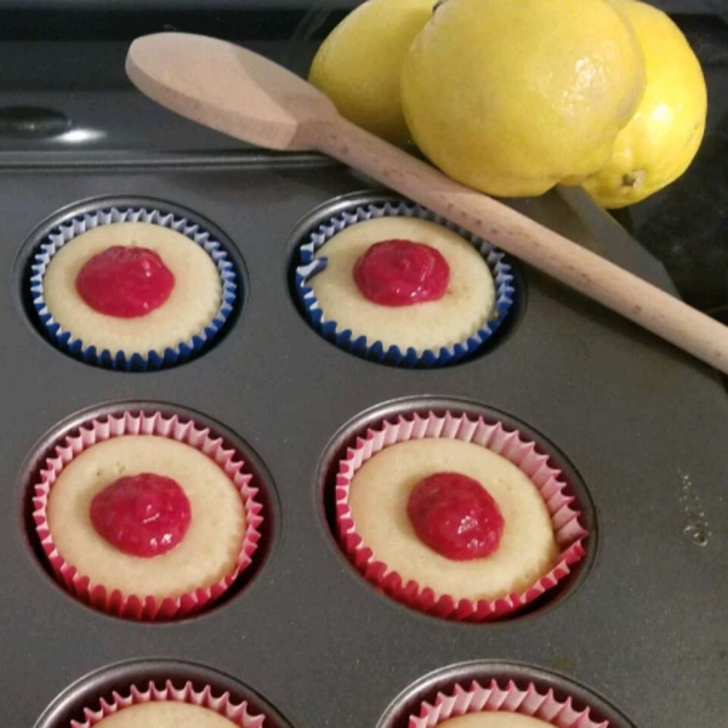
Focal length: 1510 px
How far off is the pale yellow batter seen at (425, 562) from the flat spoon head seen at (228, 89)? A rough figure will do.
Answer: 6 inches
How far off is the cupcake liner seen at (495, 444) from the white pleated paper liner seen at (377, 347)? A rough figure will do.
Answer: 2 inches
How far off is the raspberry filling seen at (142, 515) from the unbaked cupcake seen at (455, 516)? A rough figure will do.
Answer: 3 inches
